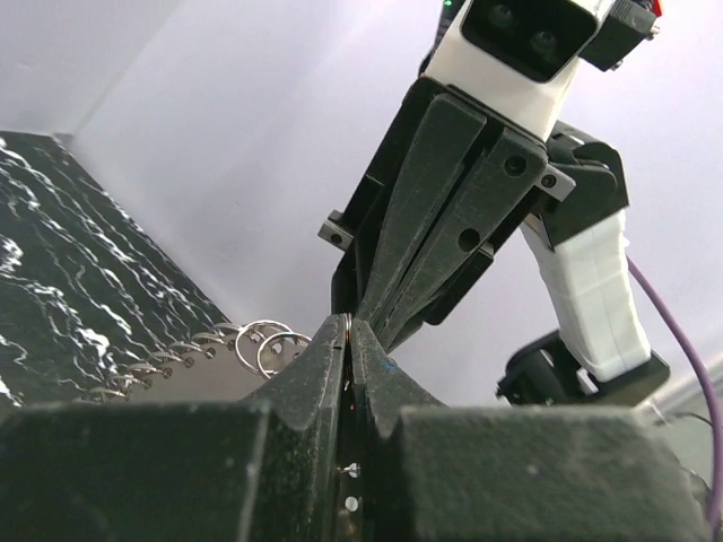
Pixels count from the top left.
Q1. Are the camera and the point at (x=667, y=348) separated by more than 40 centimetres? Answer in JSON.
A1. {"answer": true}

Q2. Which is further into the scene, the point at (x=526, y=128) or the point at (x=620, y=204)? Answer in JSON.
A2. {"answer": "point at (x=620, y=204)"}

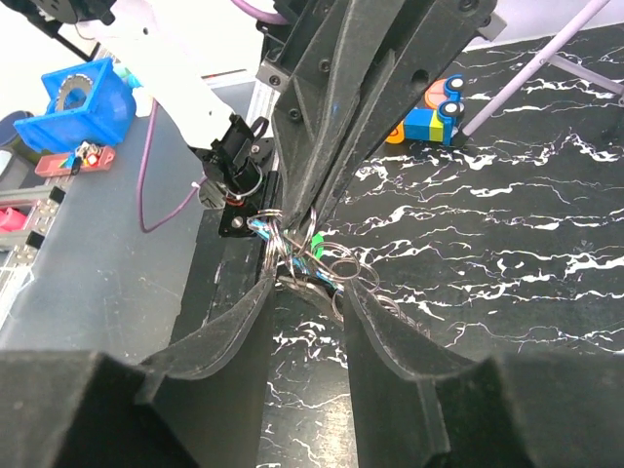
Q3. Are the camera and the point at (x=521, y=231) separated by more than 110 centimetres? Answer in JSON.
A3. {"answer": false}

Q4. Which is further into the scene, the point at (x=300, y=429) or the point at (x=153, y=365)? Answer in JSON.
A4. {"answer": "point at (x=300, y=429)"}

